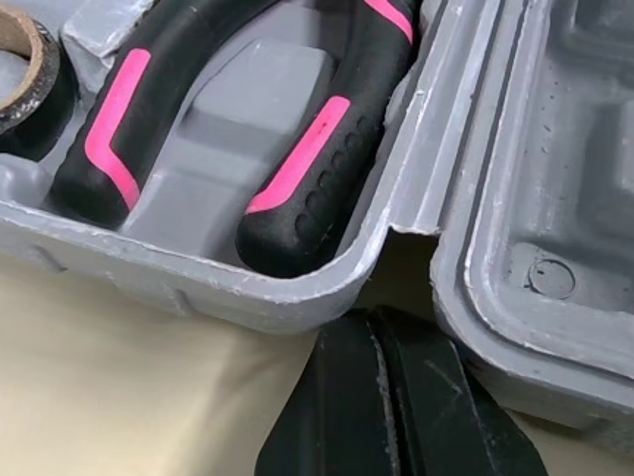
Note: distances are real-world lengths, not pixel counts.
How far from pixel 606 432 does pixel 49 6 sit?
0.141 meters

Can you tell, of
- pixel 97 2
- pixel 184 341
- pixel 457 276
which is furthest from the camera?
pixel 97 2

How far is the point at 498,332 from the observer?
6.9 cm

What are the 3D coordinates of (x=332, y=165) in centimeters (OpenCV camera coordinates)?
(0.3, -1.1, 9.1)

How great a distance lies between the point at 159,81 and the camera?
10.4 centimetres

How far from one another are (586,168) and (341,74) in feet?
0.152

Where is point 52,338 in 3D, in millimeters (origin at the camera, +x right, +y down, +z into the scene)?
(-46, 18, 99)

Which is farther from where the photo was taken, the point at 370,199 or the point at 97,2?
the point at 97,2

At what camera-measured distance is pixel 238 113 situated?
109mm

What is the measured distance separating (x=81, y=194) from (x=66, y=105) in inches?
1.15

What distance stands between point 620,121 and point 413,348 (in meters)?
0.060

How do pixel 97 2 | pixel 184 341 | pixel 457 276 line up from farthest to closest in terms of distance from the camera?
pixel 97 2
pixel 184 341
pixel 457 276

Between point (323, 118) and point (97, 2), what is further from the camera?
point (97, 2)

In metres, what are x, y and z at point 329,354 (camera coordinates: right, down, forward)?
(0.002, 0.016, 0.077)

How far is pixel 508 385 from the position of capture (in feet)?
0.235

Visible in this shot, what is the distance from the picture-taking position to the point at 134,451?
0.288ft

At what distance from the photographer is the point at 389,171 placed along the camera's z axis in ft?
0.279

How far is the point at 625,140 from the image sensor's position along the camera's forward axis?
9.8 cm

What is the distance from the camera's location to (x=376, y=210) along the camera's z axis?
3.19 inches

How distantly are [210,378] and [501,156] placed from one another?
57 mm

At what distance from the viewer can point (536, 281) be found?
0.093 metres

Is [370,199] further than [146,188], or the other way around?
[146,188]
